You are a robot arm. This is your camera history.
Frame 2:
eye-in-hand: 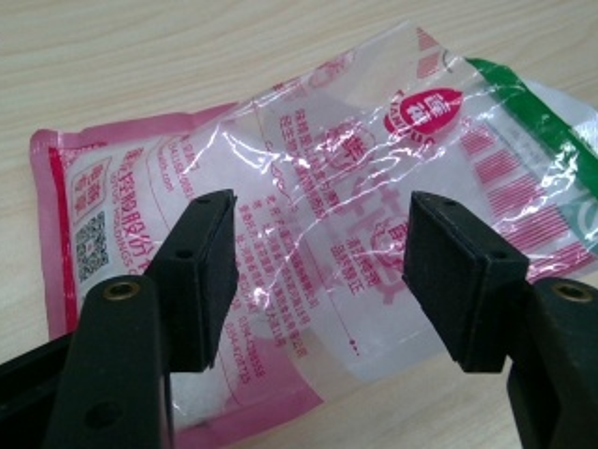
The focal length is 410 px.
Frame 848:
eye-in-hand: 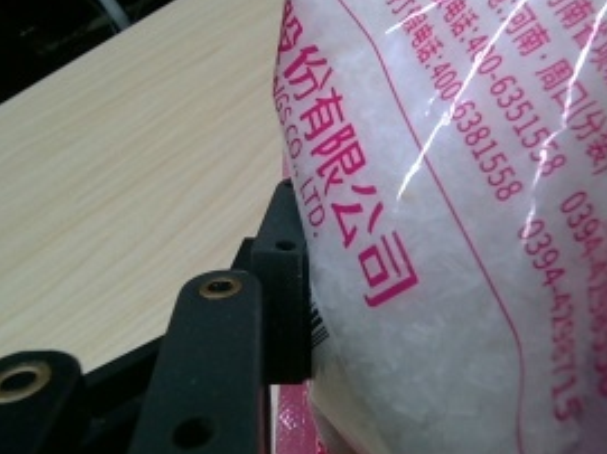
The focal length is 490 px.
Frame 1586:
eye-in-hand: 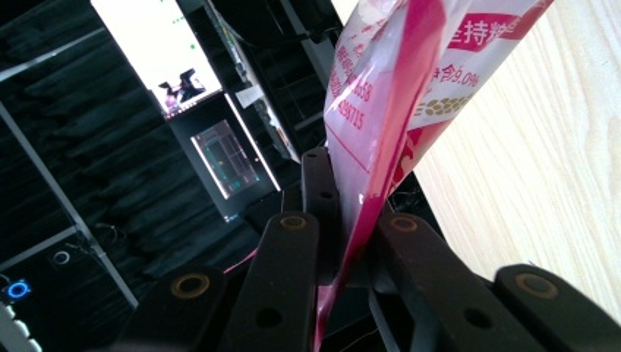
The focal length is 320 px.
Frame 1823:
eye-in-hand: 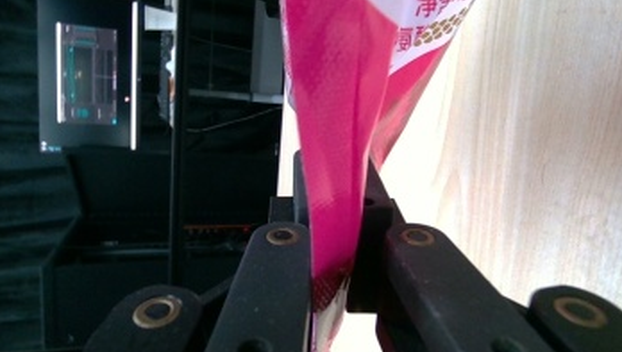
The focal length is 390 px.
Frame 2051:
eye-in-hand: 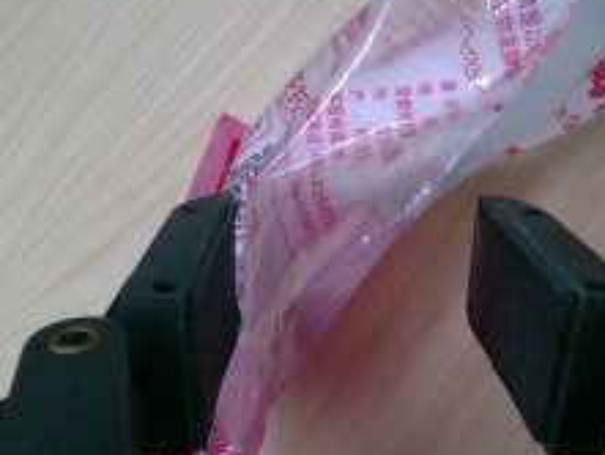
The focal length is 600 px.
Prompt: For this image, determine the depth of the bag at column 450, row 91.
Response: Approximately 12 centimeters

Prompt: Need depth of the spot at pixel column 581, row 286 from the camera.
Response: Approximately 7 centimeters

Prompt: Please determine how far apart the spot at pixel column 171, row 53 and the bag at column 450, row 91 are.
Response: Approximately 20 centimeters

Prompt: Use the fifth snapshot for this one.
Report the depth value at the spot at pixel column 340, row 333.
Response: Approximately 19 centimeters

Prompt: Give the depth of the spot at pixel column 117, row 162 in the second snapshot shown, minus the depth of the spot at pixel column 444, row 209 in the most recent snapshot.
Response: 14 centimeters

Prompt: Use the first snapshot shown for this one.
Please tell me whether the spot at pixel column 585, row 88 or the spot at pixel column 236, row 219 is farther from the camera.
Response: The spot at pixel column 585, row 88

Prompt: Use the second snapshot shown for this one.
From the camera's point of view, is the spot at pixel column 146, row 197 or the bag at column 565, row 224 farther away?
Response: The spot at pixel column 146, row 197

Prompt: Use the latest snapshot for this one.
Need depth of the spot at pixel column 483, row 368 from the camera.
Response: Approximately 17 centimeters

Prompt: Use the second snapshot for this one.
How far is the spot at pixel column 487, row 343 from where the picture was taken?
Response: Approximately 6 centimeters

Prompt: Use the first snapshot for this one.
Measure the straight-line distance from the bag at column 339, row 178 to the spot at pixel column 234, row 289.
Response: Approximately 7 centimeters

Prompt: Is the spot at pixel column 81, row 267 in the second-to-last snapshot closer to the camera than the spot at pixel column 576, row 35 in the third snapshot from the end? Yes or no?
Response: No

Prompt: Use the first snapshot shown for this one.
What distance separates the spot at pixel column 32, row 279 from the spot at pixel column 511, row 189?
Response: Approximately 20 centimeters

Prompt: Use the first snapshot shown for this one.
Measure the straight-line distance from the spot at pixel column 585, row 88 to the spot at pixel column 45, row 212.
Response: Approximately 33 centimeters

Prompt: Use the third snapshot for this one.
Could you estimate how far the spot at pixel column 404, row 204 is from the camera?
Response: Approximately 198 centimeters

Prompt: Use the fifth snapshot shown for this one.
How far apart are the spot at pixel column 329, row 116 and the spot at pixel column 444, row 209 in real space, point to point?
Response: Approximately 8 centimeters

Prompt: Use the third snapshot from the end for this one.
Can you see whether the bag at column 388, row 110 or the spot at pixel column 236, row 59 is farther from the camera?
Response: The spot at pixel column 236, row 59

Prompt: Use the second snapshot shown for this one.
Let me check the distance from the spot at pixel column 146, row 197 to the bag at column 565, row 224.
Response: Approximately 28 centimeters

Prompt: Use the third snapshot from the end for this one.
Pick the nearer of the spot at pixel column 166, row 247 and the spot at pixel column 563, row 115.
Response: The spot at pixel column 563, row 115

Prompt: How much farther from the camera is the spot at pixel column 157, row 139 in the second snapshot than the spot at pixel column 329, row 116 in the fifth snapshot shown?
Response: 21 centimeters

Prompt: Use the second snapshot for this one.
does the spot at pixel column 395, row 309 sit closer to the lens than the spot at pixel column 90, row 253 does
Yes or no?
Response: Yes

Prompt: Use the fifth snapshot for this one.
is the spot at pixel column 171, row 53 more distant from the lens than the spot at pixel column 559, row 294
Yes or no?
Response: Yes

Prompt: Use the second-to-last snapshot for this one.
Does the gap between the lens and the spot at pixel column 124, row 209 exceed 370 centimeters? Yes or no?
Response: No

